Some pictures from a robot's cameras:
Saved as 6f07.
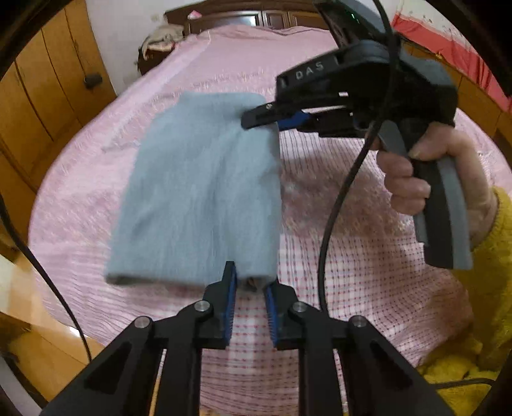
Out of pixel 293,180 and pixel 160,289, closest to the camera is pixel 160,289.
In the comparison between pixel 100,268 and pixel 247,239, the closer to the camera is pixel 247,239.
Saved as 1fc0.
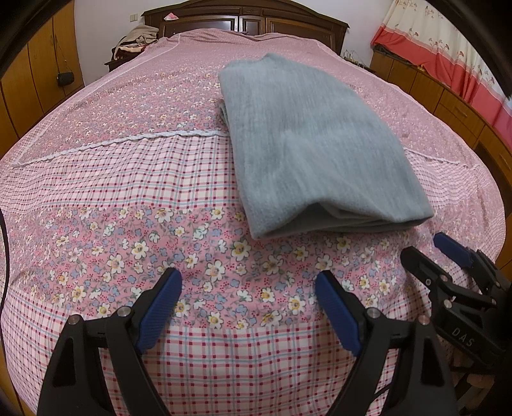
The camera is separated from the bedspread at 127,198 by 11.6 cm.
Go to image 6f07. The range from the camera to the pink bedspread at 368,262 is 15.3 cm.
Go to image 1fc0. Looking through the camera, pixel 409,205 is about 10.8 cm away.
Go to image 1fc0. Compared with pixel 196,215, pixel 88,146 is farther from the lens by 3.3 cm.
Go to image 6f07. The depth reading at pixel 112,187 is 23.3 cm.
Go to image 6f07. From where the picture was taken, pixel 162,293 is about 14.9 cm away.
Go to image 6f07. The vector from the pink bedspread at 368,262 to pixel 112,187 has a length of 32.8 cm.
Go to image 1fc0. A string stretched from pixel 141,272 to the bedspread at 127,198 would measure 5.2 cm.
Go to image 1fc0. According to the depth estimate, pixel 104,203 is 11.3 cm from the camera.
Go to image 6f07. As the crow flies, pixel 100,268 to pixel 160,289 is 11.2 cm.
